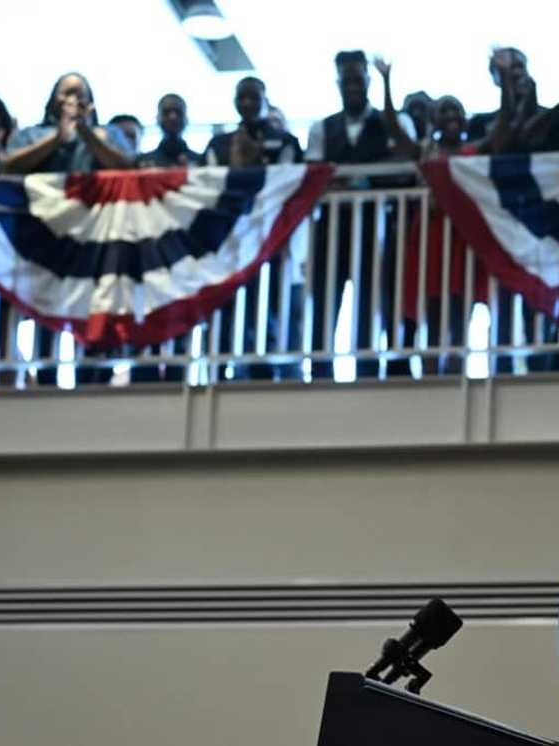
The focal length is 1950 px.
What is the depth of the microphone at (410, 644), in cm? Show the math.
Opposite edges: (443, 599), (387, 684)
Physical size across the line of sight ~ 17.8 cm
Apparent size = sqrt((443 - 387)**2 + (684 - 599)**2) = 102 px
Distance = focal length * physical size / apparent size = 1950 * 17.8 / 102 = 340.3 cm
